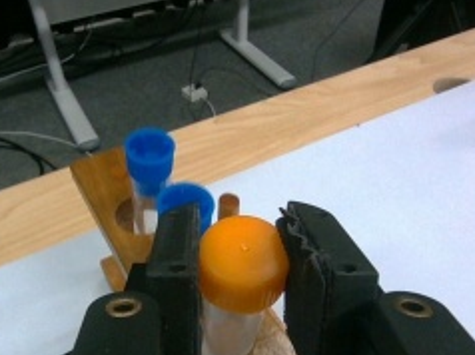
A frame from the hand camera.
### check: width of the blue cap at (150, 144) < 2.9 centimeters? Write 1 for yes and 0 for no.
1

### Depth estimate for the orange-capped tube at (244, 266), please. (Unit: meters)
About 0.086 meters

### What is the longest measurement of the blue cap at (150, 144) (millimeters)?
About 21 millimeters

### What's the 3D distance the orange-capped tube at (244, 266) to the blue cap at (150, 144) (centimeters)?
About 6.8 centimeters

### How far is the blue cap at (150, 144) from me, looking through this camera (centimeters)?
About 14.0 centimeters

